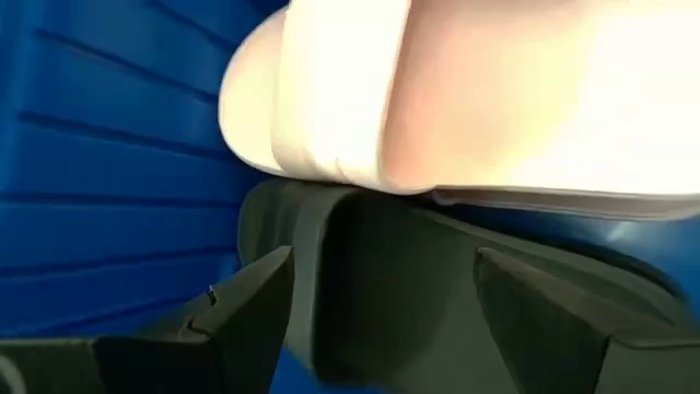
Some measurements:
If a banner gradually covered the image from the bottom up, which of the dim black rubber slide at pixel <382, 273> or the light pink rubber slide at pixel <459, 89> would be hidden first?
The dim black rubber slide.
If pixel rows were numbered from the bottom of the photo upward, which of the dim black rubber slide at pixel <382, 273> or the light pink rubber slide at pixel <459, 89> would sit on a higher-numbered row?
The light pink rubber slide.
